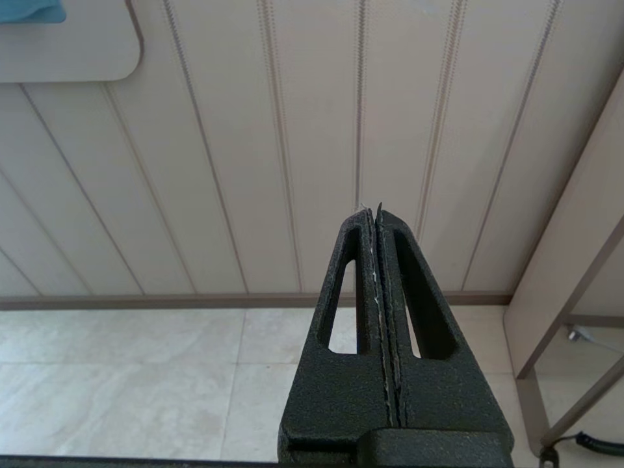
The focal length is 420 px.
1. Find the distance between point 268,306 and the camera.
1022 mm.
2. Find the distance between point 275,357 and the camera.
932 mm.
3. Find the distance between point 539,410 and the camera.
820 mm.
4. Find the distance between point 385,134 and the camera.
679 mm.
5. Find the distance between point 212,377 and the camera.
912 mm.
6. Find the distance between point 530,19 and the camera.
541 mm.
